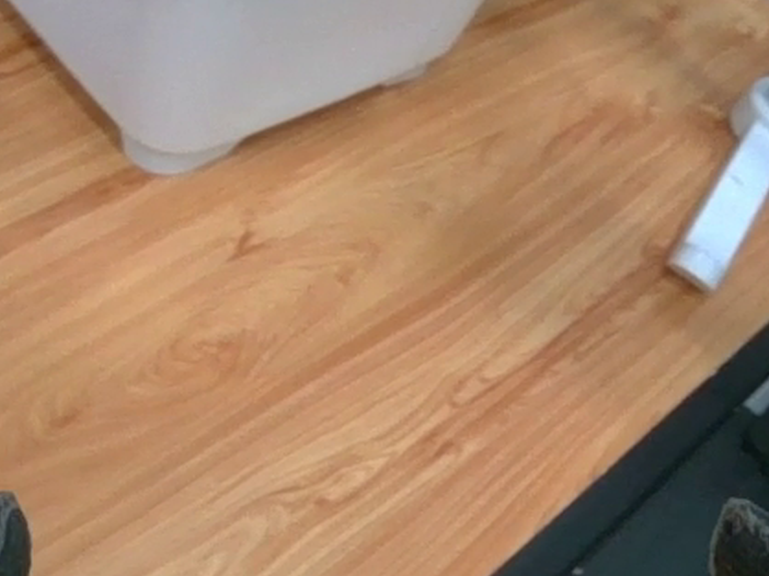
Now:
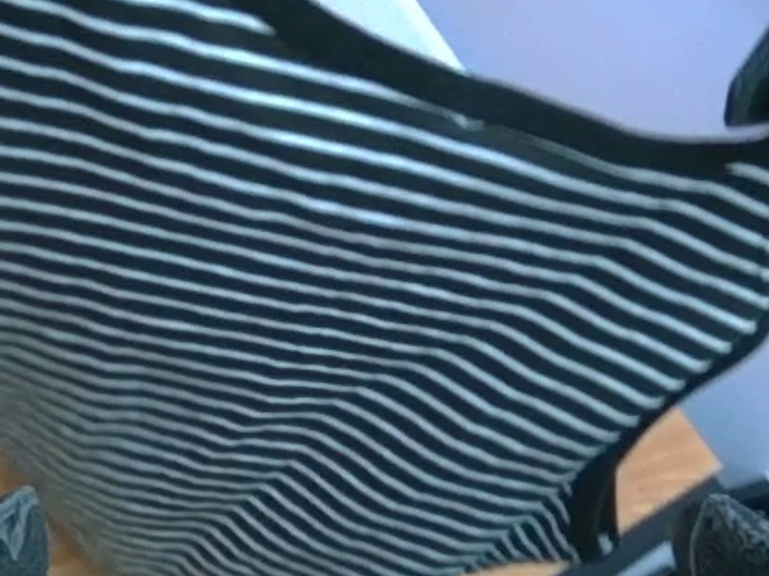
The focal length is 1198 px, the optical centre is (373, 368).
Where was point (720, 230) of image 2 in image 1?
moved
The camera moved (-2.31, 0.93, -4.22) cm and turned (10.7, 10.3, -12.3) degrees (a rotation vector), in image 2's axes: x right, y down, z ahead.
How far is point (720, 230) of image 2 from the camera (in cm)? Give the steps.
Same point in image 1: it moved, so can't triangulate
Depth ≈ 34.2 cm
